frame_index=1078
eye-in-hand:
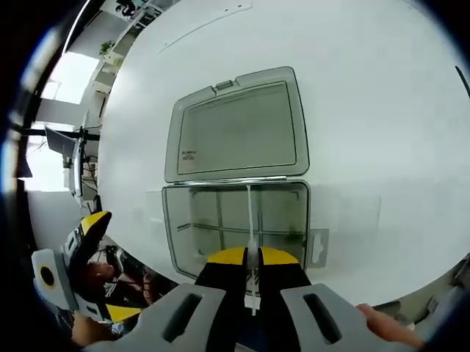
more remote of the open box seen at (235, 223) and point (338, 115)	The open box seen at (235, 223).
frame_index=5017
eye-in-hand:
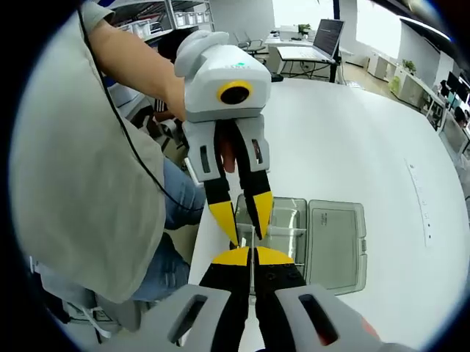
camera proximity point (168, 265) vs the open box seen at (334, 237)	The open box seen at (334, 237).
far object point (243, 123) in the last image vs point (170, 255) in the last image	Point (170, 255) in the last image.
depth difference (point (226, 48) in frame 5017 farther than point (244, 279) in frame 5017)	1.1 inches.
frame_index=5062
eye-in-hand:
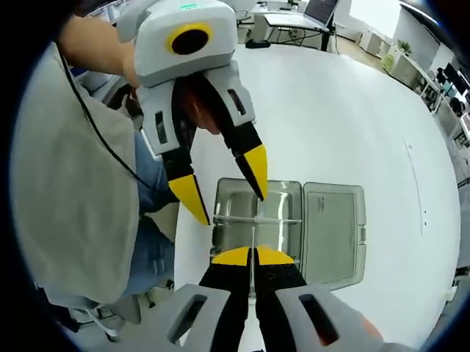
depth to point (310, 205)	8.4 inches.
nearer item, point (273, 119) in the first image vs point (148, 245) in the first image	Point (273, 119) in the first image.
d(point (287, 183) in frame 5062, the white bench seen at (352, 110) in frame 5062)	12.1 inches.
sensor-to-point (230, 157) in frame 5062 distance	10.9 inches.
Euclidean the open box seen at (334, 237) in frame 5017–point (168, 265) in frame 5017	15.4 inches.
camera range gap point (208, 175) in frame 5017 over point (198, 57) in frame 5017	1.8 inches.
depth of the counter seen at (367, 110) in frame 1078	4.8 inches.
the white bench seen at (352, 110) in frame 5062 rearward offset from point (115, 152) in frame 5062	4.5 inches.
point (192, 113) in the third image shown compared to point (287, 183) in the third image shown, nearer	Point (192, 113) in the third image shown.
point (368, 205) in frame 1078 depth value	4.9 inches.
